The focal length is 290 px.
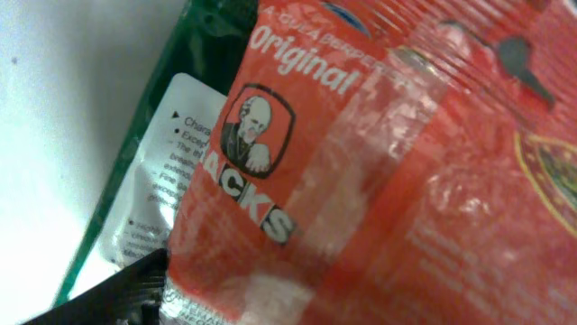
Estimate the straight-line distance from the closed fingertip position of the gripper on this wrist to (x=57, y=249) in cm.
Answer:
7.7

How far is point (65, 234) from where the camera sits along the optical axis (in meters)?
0.10

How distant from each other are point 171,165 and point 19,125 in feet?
0.15

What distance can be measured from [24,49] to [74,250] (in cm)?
6.3

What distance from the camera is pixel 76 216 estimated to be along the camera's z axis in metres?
0.09

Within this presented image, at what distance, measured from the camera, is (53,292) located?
0.10 meters

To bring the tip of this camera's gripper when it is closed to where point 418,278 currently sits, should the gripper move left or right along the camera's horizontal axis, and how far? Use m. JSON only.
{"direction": "right", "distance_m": 0.029}

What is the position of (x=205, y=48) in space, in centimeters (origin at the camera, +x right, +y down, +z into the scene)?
(-2.5, -3.4, 8.6)

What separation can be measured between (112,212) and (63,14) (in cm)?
5.9

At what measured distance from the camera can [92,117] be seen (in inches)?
3.43

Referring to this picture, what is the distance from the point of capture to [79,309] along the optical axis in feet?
0.20

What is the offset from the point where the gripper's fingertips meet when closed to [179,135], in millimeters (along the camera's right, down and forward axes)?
(-33, -42, -7)

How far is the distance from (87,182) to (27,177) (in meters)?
0.02

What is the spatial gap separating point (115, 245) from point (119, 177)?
0.072 feet

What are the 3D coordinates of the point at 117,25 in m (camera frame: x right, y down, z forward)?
(-0.048, -0.038, 0.081)

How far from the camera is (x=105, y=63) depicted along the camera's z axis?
0.08 metres

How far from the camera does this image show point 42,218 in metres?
0.09

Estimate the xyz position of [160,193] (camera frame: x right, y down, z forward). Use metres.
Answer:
(-0.040, 0.010, 0.090)

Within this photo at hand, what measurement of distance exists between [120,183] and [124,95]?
28 mm

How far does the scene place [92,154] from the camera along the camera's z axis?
0.295 feet

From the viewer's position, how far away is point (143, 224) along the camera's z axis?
0.09m
